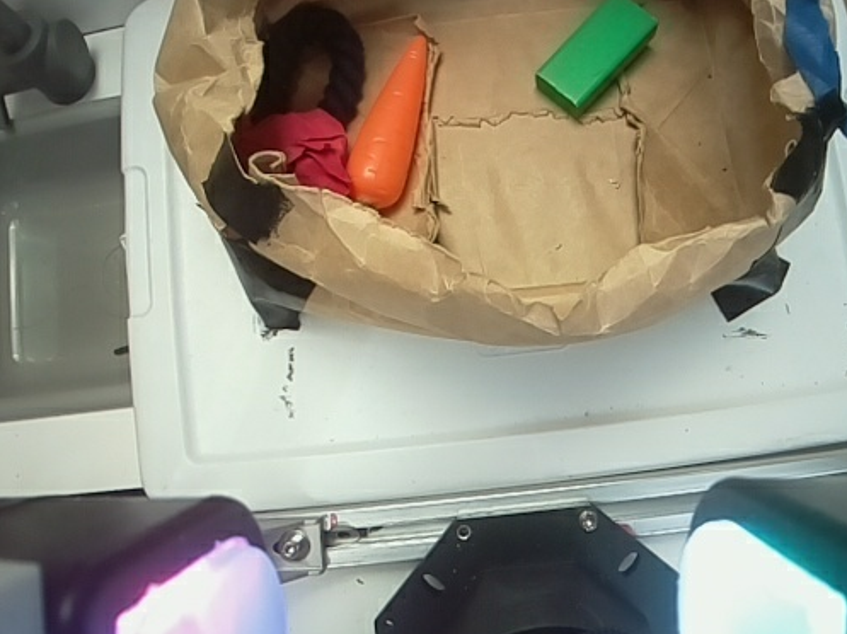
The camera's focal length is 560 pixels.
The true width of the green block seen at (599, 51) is 3.1 cm.
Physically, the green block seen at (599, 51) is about 6.7 cm in length.
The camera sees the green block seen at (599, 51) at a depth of 27.7 cm.
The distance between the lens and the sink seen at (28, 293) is 34.0 cm.
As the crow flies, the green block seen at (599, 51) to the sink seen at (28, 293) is 36.8 cm.
